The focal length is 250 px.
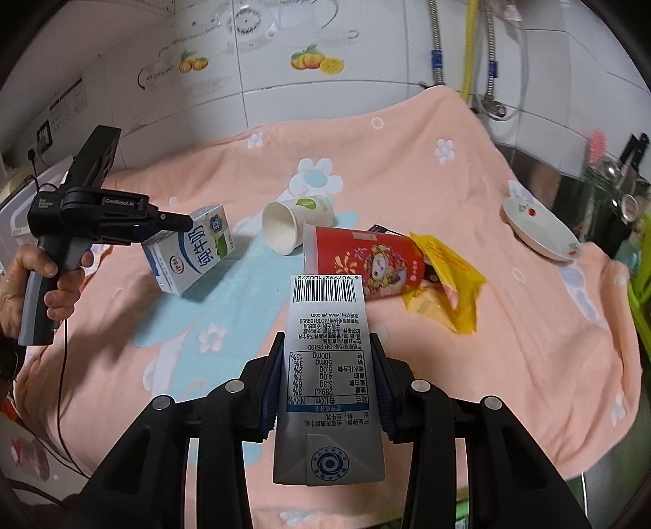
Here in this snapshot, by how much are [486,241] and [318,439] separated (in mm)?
355

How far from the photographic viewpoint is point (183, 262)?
0.232 m

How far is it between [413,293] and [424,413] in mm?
210

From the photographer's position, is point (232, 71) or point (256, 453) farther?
point (232, 71)

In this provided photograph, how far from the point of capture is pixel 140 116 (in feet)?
1.126

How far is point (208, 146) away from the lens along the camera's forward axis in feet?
1.357

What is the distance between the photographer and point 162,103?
340 millimetres

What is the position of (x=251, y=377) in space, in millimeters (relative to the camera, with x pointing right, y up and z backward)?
(-27, -37, -84)

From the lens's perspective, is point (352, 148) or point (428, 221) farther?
point (352, 148)

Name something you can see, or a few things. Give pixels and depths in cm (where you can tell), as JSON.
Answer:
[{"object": "tiled wall", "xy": [326, 94], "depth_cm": 38.3}, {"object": "red printed cup", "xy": [366, 261], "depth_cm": 21.5}, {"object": "peach towel", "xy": [468, 366], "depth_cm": 19.0}, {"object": "white paper cup", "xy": [293, 228]}, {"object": "yellow wrapper", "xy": [448, 285], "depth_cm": 19.3}, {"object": "black packet", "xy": [383, 230]}]

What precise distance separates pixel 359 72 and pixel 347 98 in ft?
0.208

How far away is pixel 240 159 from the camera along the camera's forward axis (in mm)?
422

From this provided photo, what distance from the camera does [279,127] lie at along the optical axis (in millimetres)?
410

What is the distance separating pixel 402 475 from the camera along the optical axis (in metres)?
0.134

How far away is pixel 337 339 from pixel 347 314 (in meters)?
0.015

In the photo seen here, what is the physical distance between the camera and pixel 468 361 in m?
0.195

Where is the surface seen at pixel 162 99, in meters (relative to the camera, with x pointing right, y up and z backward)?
(-0.333, 0.363, -0.333)

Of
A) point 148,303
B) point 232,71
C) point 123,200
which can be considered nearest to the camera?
point 123,200
